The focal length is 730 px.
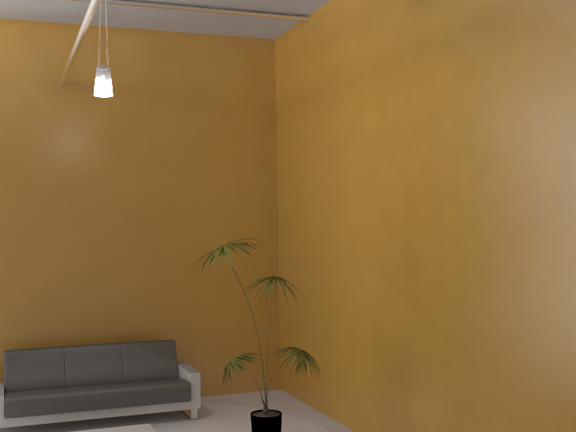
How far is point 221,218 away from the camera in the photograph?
911cm

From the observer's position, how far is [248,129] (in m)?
9.26

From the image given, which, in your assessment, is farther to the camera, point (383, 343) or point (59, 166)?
point (59, 166)

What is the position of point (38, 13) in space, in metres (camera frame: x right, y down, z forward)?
(-2.82, -2.28, 8.03)

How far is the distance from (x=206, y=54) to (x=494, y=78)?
15.3ft

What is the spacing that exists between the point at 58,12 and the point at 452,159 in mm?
4833

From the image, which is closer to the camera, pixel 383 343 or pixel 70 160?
pixel 383 343

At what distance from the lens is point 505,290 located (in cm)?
524

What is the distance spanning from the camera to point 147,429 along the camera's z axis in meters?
7.00

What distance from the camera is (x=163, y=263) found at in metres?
8.83

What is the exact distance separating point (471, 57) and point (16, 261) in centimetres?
548

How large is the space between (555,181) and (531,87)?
0.67 meters

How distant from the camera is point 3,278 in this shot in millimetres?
8150

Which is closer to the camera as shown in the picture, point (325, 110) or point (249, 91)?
point (325, 110)

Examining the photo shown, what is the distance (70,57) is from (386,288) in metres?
3.81

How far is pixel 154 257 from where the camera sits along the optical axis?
8791mm

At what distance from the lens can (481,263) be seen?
549 cm

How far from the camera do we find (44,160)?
8.33 metres

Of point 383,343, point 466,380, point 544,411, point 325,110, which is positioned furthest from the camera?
point 325,110

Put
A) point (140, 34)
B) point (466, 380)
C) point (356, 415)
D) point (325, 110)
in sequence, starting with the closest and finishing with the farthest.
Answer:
point (466, 380) → point (356, 415) → point (325, 110) → point (140, 34)

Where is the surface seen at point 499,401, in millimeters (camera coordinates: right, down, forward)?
(1500, 1315, 5334)

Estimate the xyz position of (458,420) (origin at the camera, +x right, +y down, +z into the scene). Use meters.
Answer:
(1.32, 1.58, 5.79)

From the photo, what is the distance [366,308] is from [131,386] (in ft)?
8.58
